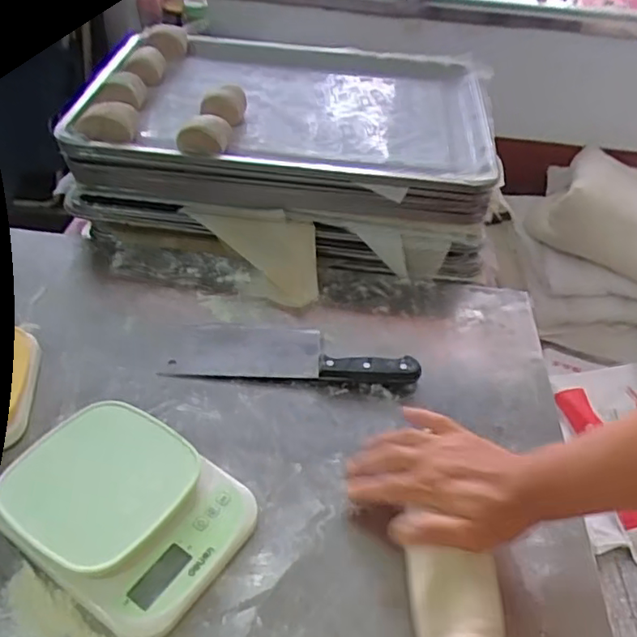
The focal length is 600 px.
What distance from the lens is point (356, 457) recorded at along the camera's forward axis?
22.02 inches

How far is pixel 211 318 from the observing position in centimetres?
70.2

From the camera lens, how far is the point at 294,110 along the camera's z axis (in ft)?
3.010

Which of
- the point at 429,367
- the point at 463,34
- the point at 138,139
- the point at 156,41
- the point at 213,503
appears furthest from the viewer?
the point at 463,34

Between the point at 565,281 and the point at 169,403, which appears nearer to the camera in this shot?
the point at 169,403

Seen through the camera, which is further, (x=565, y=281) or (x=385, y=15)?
(x=385, y=15)

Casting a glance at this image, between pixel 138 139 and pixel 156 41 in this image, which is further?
pixel 156 41

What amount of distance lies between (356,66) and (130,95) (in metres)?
0.405

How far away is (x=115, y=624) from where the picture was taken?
442 mm

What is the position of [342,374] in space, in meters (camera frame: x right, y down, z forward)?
(0.026, 0.061, 0.646)

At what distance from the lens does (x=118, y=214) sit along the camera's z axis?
0.851m

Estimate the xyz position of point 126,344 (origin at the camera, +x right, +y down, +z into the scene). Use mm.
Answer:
(-214, 29, 668)

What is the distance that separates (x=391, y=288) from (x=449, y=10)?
148.6 centimetres

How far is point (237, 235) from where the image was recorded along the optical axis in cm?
80.7

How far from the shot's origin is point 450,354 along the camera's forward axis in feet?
2.261

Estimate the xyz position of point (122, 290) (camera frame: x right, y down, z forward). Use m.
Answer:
(-0.239, -0.034, 0.731)

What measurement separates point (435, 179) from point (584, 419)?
952 millimetres

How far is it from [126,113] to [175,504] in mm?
563

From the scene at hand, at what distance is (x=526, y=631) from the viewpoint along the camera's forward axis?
18.58 inches

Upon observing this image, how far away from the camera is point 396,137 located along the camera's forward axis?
2.835ft

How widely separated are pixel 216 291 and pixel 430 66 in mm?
586

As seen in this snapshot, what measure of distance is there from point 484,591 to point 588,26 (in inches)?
82.52

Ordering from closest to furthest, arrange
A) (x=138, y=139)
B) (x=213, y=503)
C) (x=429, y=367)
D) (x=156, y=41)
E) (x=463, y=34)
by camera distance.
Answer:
(x=213, y=503), (x=429, y=367), (x=138, y=139), (x=156, y=41), (x=463, y=34)
